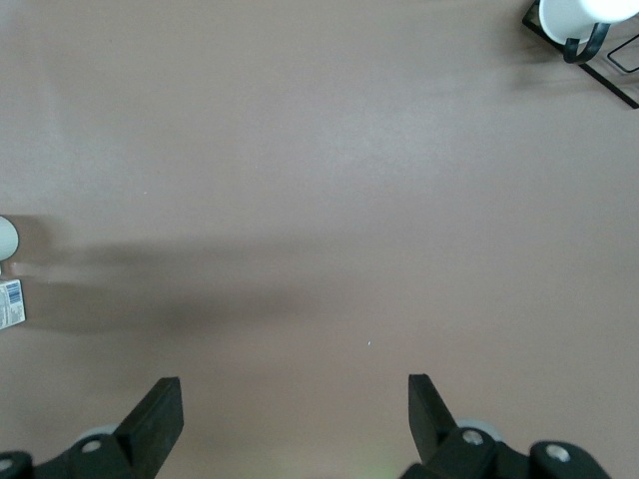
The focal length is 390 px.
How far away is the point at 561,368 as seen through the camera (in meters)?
0.649

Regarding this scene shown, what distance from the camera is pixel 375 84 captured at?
0.583 metres

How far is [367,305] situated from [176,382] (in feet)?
1.641

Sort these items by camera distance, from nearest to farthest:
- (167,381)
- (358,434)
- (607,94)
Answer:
1. (167,381)
2. (607,94)
3. (358,434)

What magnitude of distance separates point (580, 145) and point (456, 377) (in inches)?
16.63

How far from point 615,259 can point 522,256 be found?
0.150 m

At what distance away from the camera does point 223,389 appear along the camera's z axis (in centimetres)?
66.7

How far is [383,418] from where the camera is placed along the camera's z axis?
0.671 metres

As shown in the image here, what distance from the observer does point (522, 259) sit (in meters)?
0.621

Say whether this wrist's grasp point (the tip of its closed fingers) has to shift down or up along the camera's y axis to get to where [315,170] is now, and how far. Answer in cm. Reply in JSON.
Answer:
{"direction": "up", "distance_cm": 17.1}

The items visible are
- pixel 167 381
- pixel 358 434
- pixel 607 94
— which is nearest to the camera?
pixel 167 381

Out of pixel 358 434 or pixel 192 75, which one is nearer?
pixel 192 75

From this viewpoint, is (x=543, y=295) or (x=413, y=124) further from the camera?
(x=543, y=295)

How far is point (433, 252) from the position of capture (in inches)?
24.51

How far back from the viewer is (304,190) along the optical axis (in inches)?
24.05

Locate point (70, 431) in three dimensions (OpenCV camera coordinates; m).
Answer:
(-0.451, 0.342, 0.685)

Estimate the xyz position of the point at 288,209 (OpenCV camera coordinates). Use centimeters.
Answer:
(-5.4, -5.1, 61.6)

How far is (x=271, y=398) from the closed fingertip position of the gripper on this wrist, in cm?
55.4

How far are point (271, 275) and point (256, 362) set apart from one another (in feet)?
0.510

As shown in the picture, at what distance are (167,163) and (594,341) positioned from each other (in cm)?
76.0

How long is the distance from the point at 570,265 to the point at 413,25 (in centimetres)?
45.2

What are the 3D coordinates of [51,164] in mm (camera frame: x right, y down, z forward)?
(-432, -123, 611)

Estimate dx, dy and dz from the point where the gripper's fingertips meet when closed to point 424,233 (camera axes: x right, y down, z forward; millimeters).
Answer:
(175, -73, 454)

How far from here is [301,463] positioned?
687mm

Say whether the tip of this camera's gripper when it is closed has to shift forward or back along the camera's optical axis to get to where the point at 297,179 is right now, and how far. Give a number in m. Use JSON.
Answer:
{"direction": "forward", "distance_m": 0.444}

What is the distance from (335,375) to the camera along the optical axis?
65.9 cm
